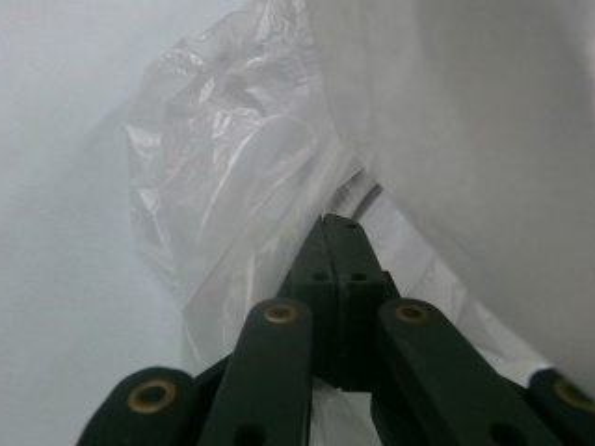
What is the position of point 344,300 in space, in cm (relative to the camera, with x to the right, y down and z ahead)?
(0.9, 1.5, 7.8)

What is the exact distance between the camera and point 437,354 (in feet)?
0.201

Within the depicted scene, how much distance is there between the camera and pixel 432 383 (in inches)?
2.17

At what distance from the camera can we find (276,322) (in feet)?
0.226

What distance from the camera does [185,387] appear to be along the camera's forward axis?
0.186 ft

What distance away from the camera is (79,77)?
13.6 centimetres

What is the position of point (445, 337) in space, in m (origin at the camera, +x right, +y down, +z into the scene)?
(0.024, 0.018, 0.066)

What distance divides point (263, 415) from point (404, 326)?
0.030m

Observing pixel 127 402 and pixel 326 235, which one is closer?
pixel 127 402

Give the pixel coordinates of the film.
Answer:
[263,186]

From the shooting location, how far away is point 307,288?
0.079 meters

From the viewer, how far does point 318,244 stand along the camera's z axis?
0.314ft

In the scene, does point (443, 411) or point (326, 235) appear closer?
point (443, 411)

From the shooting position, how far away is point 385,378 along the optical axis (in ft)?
0.232

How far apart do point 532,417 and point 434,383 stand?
0.012 m

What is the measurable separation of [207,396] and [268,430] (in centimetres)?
1.6
